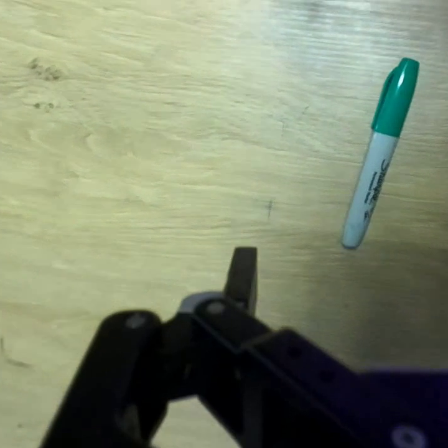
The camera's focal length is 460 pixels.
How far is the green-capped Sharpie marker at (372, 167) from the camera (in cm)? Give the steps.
Physical size ≈ 14.4 cm
Edge pixels: (346, 247), (409, 58)
Size in the image = √((409 - 346)² + (247 - 58)²) = 199 px
Distance = focal length · physical size / size in the image = 460 · 14.4 / 199 = 33.3 cm
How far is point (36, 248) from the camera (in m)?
0.401
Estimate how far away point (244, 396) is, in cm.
9.9
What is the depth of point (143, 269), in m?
0.393
